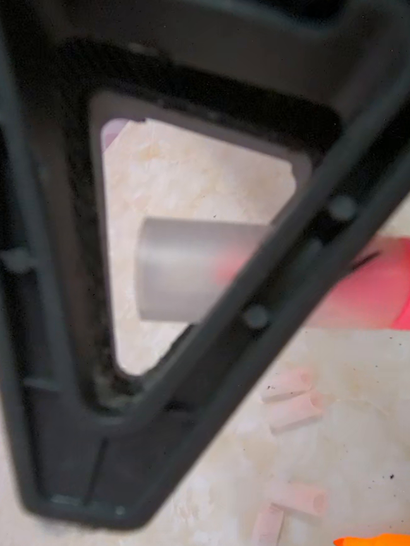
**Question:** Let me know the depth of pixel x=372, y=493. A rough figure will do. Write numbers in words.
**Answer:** Twenty-three centimetres

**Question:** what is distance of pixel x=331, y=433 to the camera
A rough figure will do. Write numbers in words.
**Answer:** Twenty-six centimetres

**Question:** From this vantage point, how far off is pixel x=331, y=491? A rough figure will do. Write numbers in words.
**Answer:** Twenty-four centimetres

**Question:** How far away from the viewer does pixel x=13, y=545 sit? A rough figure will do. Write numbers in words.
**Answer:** Forty-six centimetres

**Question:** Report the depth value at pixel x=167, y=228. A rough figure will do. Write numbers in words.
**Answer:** Six centimetres

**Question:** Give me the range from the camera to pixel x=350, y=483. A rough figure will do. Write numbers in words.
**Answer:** Twenty-four centimetres

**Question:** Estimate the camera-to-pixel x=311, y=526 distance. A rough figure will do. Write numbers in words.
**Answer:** Twenty-five centimetres

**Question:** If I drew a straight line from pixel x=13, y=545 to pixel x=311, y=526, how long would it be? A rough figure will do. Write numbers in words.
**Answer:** Thirty-five centimetres

